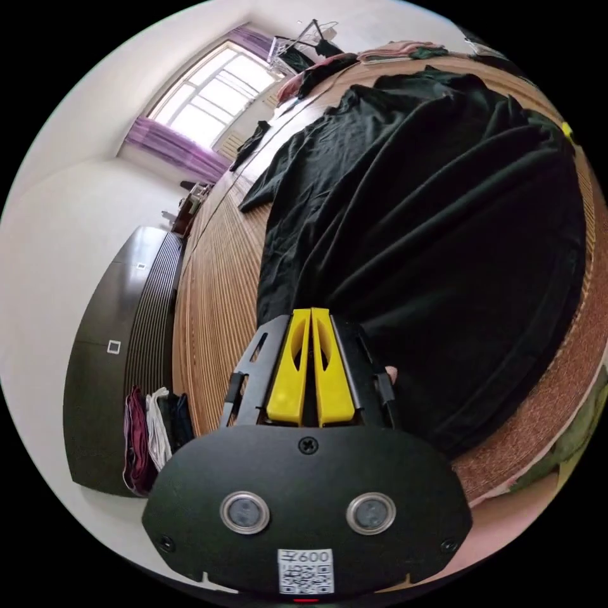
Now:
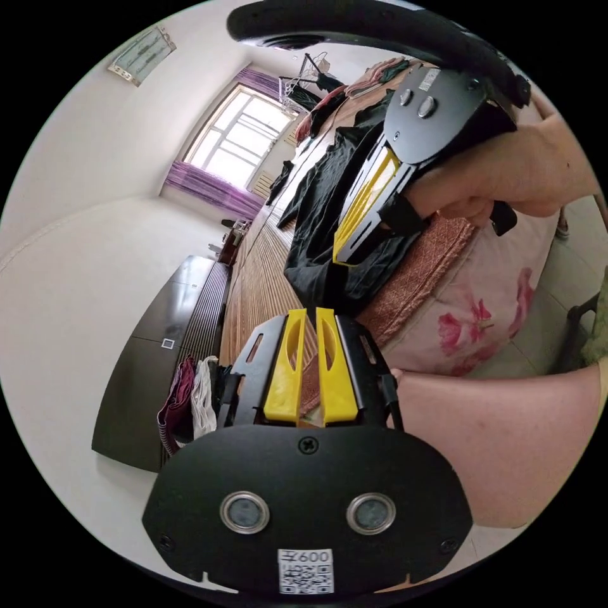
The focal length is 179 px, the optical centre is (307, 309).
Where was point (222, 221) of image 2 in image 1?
[181, 183]
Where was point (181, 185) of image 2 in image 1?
[141, 143]
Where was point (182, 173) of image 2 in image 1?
[144, 130]
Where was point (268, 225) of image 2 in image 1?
[231, 197]
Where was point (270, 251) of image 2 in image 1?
[228, 242]
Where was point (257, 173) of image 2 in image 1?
[226, 132]
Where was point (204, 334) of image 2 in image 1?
[154, 328]
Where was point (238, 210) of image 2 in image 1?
[200, 172]
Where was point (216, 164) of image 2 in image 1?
[183, 120]
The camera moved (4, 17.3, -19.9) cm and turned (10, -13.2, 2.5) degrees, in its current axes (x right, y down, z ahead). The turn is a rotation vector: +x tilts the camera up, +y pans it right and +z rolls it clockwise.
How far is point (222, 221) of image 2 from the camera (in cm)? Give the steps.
Match in image 1: (181, 183)
Lens distortion: too large to triangulate
Depth by eye ≈ 445.5 cm
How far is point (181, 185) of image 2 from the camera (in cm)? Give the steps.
Match in image 1: (141, 143)
Lens distortion: too large to triangulate
Depth by eye ≈ 349.4 cm
